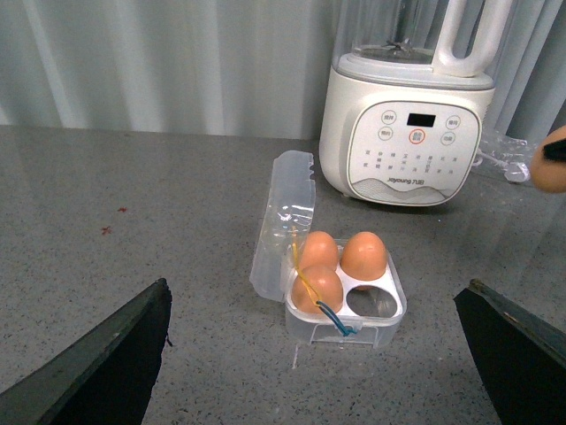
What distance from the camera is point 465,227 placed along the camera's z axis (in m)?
0.47

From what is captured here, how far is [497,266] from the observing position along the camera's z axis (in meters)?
0.40

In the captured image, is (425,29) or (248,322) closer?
(248,322)

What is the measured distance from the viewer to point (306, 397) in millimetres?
254

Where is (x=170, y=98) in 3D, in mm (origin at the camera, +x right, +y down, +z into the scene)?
(-214, -226, 669)

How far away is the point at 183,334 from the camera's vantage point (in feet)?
0.97

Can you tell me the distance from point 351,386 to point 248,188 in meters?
0.34

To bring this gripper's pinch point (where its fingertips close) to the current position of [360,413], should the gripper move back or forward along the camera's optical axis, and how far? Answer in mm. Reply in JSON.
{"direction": "forward", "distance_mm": 144}

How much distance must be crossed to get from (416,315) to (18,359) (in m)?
0.33

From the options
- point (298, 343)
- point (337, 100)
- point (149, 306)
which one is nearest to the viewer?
point (149, 306)

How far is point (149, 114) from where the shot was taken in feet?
2.25

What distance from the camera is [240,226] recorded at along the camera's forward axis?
44.3 cm

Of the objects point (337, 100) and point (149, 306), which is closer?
point (149, 306)

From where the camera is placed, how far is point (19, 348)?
0.28 metres

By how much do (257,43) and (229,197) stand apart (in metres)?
0.30

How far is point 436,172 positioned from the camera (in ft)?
1.42

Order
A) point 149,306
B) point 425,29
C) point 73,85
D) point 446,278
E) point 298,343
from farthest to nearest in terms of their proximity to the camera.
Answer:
point 73,85 > point 425,29 > point 446,278 > point 298,343 > point 149,306

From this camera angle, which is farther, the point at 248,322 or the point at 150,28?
the point at 150,28

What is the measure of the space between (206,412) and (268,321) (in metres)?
0.09

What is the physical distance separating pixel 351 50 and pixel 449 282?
12.60 inches

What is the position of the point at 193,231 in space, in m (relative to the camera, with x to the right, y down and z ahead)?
(-0.109, 0.017, 0.429)

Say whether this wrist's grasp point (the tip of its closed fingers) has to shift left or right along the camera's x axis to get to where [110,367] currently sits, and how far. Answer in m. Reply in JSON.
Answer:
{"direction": "left", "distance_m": 0.043}

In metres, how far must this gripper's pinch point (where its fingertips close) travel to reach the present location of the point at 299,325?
0.20

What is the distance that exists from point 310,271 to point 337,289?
25 millimetres

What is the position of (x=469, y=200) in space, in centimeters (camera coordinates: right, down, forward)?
(28.6, -2.6, 53.9)

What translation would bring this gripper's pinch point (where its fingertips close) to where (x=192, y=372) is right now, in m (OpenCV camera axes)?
(-0.077, 0.096, 0.165)

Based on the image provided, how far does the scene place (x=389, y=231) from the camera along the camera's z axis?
1.491 feet
